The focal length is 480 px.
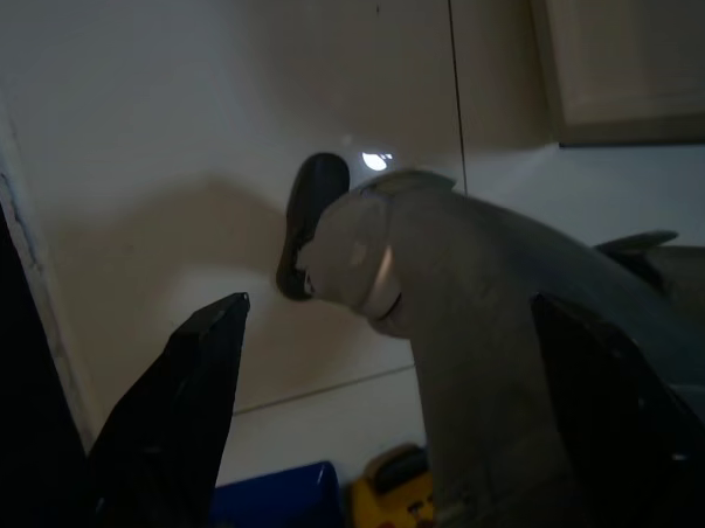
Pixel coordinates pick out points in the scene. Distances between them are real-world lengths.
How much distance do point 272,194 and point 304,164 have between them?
0.055 m

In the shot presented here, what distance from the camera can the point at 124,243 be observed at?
569mm

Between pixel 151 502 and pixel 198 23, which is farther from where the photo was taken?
pixel 198 23

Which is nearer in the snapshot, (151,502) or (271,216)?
(151,502)

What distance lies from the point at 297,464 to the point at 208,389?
0.651 meters

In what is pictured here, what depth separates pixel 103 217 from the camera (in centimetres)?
56.0

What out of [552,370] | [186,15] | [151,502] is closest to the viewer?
[151,502]

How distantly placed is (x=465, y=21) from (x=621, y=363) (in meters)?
0.643

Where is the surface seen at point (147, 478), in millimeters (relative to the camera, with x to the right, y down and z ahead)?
(-29, 31, 68)

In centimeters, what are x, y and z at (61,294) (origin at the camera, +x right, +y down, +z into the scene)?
(-34.2, 3.7, 56.2)

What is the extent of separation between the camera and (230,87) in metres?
0.562

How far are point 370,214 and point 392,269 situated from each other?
43 mm

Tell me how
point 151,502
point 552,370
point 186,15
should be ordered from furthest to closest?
point 186,15, point 552,370, point 151,502

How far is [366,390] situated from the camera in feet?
2.251

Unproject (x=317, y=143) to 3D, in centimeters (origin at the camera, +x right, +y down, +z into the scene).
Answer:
(-4.4, -15.1, 59.6)

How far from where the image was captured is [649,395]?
7.3cm

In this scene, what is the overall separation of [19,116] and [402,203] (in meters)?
0.487

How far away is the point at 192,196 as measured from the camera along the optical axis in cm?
57.5

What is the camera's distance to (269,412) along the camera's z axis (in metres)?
0.655

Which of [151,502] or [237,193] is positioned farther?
[237,193]

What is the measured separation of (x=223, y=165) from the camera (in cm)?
57.5

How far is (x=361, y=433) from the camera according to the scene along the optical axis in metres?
0.697

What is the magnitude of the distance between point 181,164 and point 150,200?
0.057m
